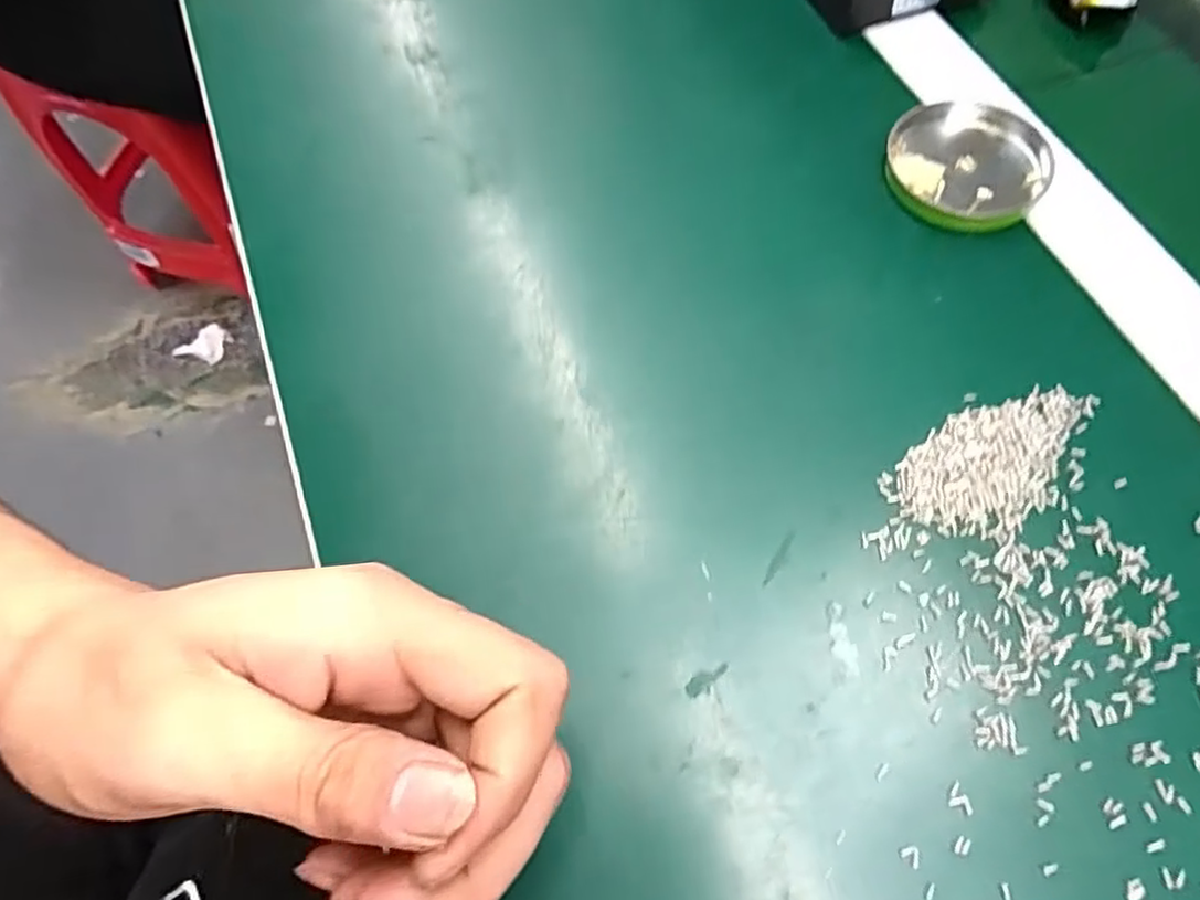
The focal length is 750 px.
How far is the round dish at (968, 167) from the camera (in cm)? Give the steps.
Opposite edges: (883, 167), (1054, 167)
Physical size ≈ 7.2 cm
Size in the image = 1054 - 883 = 171 px
Distance = focal length * physical size / size in the image = 750 * 7.2 / 171 = 31.6 cm
